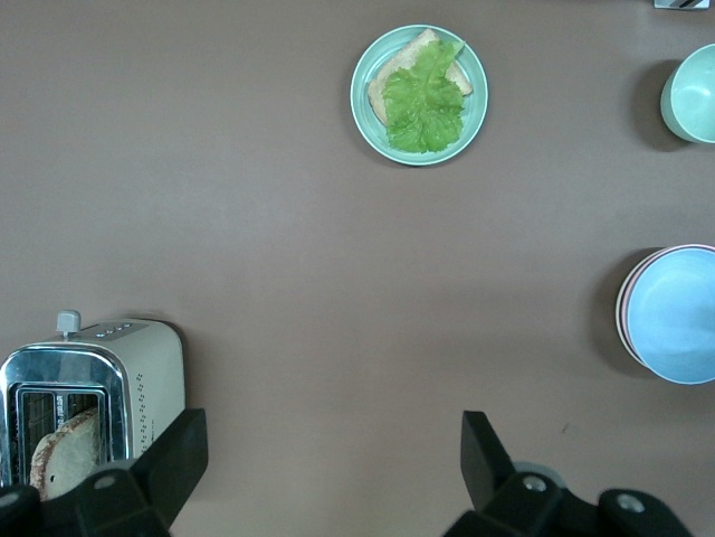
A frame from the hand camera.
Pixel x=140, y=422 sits 53 centimetres from the camera.
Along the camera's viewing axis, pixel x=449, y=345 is 68 centimetres out.
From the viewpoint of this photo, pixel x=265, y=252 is 66 centimetres away.
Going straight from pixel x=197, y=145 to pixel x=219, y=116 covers 6 centimetres.
